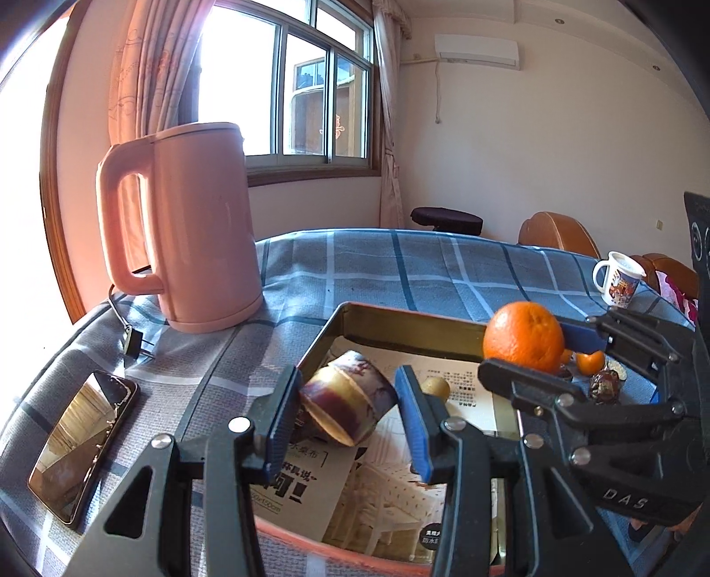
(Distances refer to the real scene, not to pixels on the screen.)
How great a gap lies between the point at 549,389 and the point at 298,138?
1.732 meters

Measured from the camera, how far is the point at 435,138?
207.6 centimetres

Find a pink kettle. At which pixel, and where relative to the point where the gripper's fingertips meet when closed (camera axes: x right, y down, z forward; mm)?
(191, 231), offset (-160, -109, 108)

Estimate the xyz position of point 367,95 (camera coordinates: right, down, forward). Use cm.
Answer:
(16.6, -174.8, 178.7)

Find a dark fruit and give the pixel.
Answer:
[604,386]

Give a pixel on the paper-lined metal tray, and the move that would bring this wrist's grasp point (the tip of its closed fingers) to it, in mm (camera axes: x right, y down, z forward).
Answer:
(400, 318), offset (48, -22, 112)

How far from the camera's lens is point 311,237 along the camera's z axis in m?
0.416

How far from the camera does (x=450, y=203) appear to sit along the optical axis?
89.95 inches

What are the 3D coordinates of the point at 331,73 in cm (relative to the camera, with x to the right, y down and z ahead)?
(-10.9, -155.2, 133.8)

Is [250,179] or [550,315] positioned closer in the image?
[550,315]

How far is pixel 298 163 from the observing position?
1.407 meters

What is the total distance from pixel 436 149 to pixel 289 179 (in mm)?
1590

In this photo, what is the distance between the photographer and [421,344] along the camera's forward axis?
253 millimetres

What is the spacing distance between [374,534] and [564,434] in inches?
4.43

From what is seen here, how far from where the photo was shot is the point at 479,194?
6.925 feet

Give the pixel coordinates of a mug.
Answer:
(619, 280)

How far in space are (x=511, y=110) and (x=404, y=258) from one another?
8.001 ft

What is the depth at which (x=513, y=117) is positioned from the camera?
1626mm

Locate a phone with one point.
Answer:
(80, 444)

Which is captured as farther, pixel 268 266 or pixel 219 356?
pixel 268 266

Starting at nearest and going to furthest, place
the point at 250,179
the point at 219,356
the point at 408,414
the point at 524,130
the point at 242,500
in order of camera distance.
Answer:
the point at 242,500, the point at 408,414, the point at 219,356, the point at 250,179, the point at 524,130

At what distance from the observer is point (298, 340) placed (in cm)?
26.8
